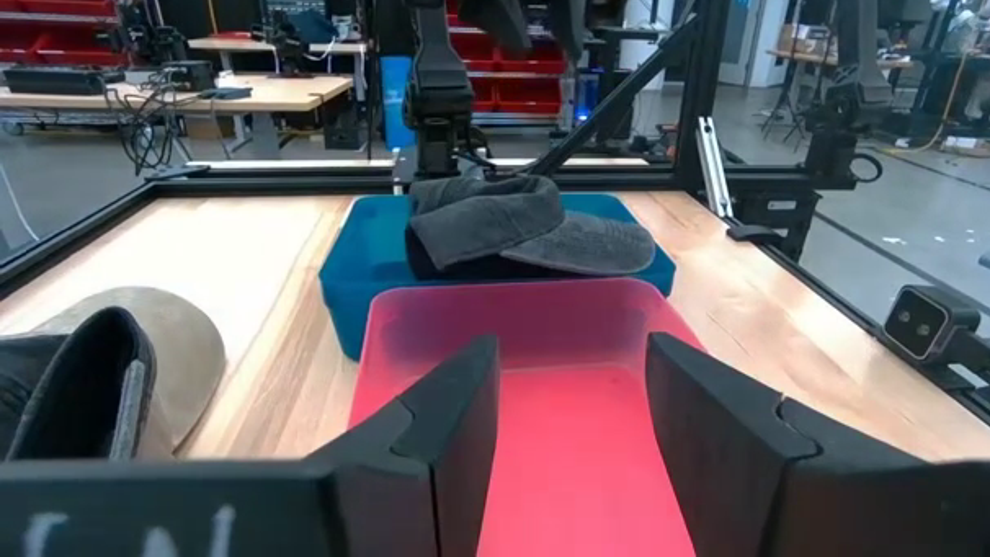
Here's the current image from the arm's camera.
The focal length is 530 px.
remaining TCP advance to the dark grey hat located at column 523, row 232 ... 279 millimeters
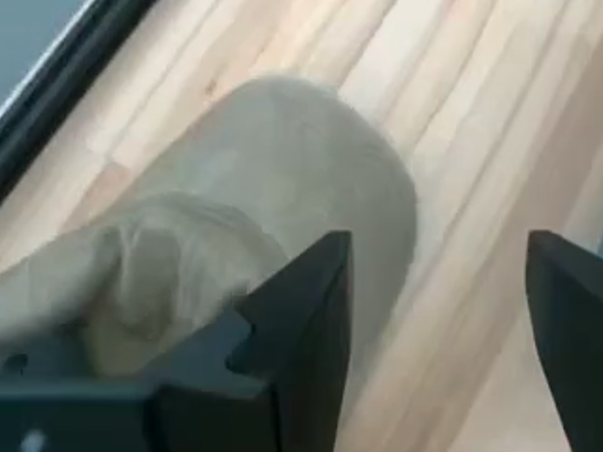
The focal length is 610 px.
remaining TCP advance to the beige hat located at column 242, row 217 ... 147 millimeters
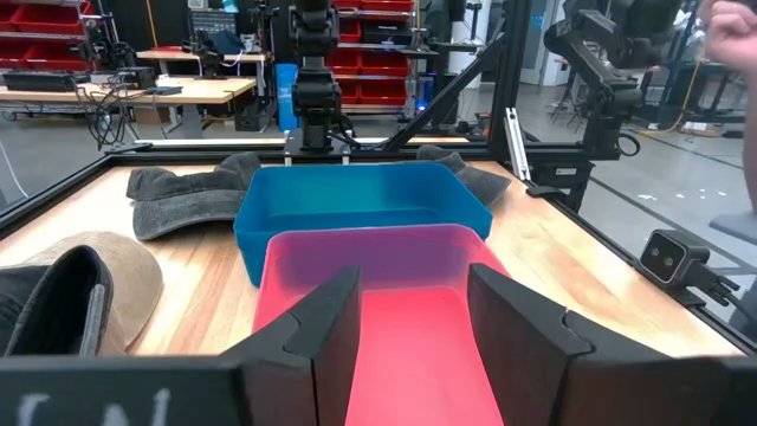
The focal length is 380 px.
remaining TCP advance to the pink tray located at column 401, row 320 ... 196 millimeters
